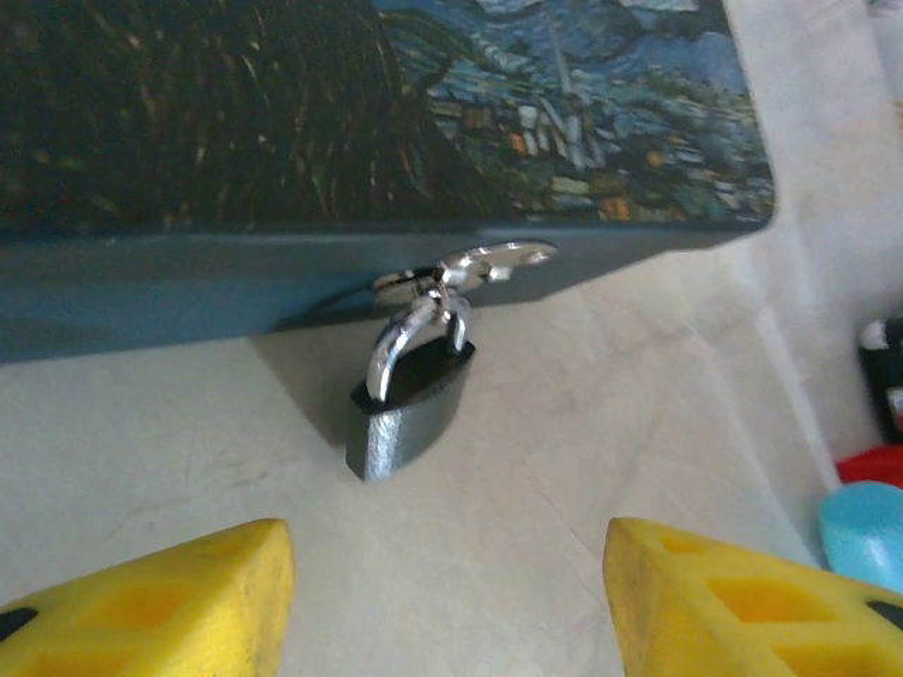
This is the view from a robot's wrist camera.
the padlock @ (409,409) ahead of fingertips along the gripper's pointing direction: 30 mm
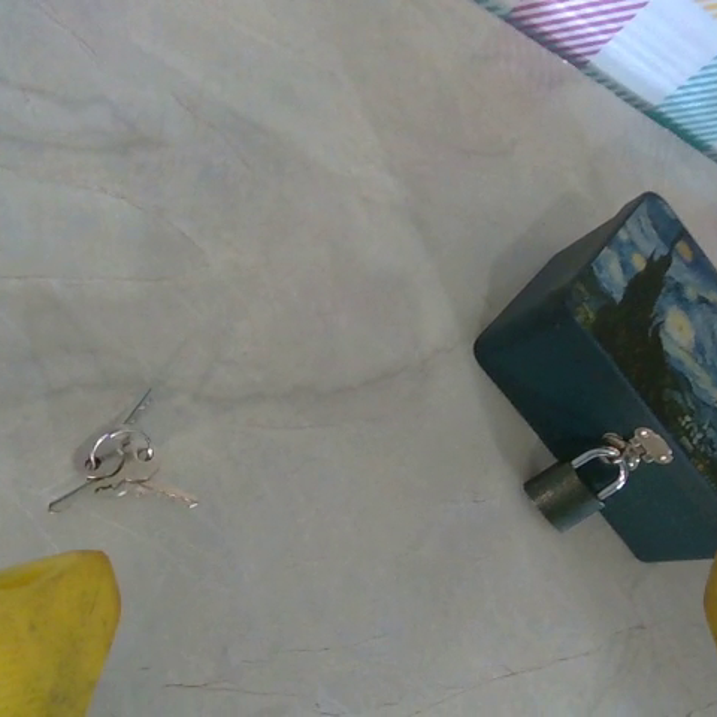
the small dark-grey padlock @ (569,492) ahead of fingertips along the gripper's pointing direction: 166 mm
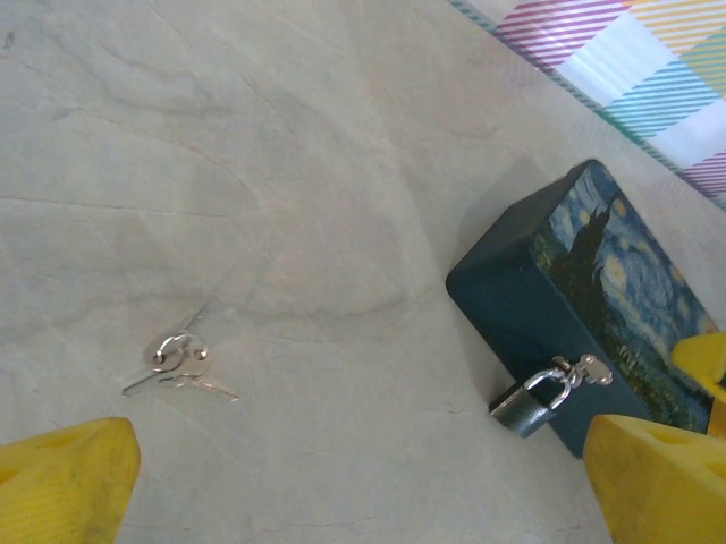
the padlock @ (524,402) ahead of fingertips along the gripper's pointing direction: 143 mm
